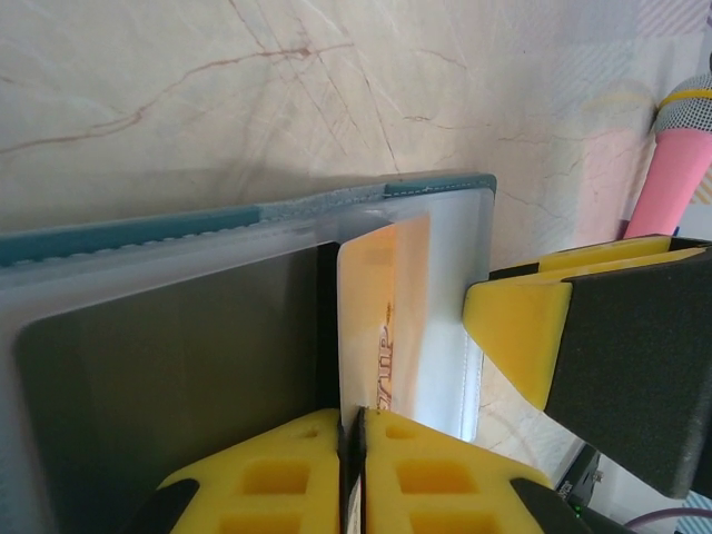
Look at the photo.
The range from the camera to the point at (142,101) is 3 inches.
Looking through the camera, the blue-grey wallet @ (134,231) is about 3 inches away.
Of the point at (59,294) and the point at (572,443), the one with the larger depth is the point at (572,443).
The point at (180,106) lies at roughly 3 inches from the camera.
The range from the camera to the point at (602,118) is 9 inches.
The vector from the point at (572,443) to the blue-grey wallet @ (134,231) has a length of 15 inches.
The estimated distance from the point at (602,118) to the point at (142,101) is 9 inches.
